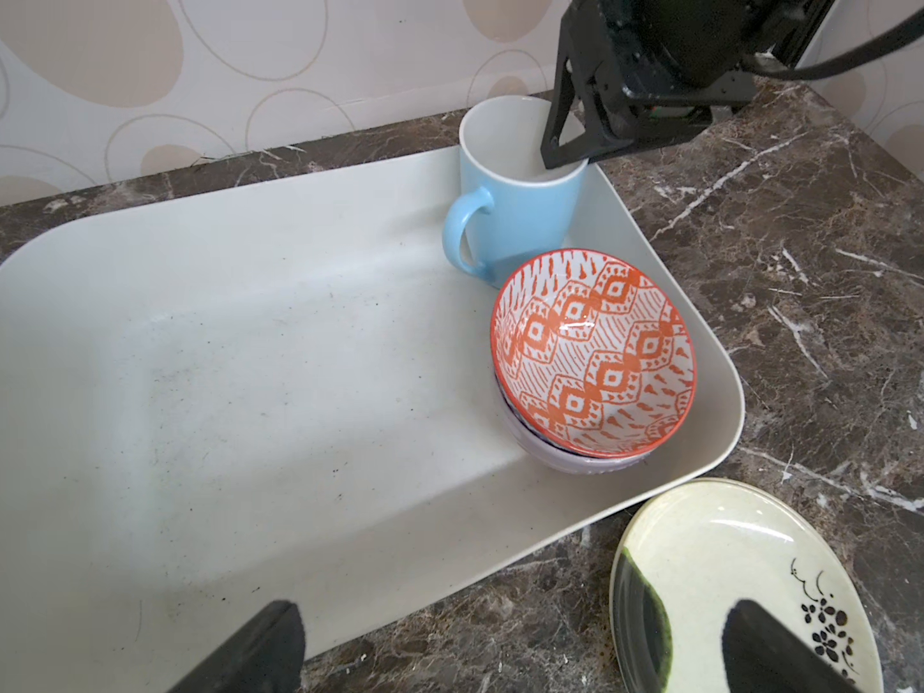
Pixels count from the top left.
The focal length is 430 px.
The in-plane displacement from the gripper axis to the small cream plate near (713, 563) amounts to 12 centimetres to the right and 12 centimetres down.
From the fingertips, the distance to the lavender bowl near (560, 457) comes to 13 centimetres.
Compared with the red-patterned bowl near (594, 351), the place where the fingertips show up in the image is lower.
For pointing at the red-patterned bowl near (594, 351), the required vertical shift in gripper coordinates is down.
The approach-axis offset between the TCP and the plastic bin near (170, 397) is 19 centimetres.
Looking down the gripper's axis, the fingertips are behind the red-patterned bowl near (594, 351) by 20 centimetres.
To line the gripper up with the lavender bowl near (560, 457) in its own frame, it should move 3 centimetres to the right and 4 centimetres down.
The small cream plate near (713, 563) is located 21 centimetres from the end effector's fingertips.
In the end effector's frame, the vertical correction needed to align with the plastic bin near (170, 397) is 5 centimetres down.
